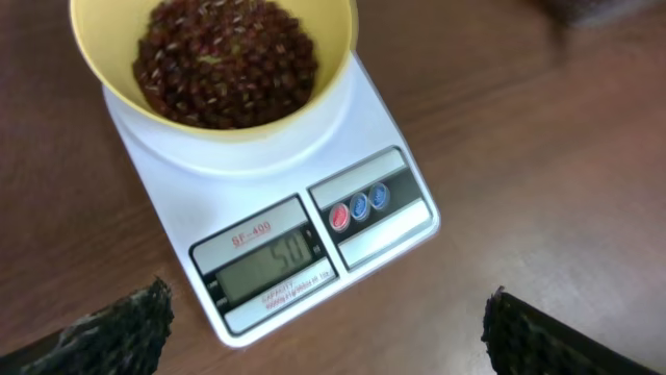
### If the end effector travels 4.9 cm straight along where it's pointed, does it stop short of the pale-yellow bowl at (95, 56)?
Yes

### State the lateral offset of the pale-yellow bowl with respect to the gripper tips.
Left by 9.9 cm

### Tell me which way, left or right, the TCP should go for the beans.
Left

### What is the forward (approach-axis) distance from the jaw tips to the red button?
10.6 cm

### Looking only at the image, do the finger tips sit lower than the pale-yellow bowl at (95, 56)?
Yes

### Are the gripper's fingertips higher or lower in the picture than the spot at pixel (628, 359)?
Higher

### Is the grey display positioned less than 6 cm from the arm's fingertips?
No

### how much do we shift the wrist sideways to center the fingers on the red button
Right by 0.5 cm

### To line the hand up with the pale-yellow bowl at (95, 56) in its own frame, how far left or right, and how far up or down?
Left by 9.9 cm, up by 6.0 cm

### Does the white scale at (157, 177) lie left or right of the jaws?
Left

